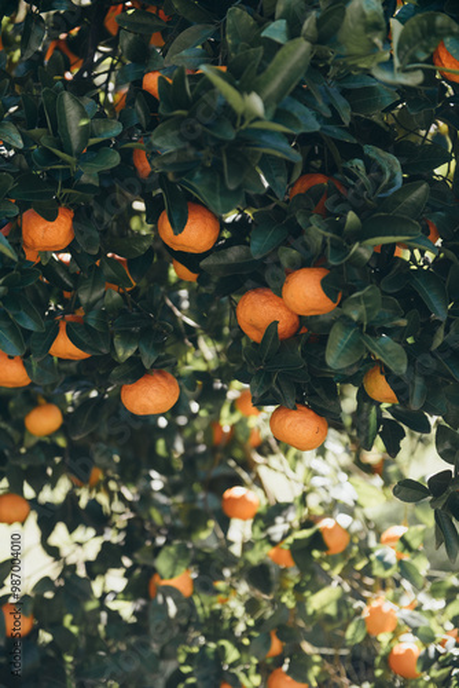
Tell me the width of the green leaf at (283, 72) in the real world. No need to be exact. ~1 in.
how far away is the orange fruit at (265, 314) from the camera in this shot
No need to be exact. ~43 in.
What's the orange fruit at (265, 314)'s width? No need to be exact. ~3 in.
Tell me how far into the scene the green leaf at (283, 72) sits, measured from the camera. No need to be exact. ~34 in.
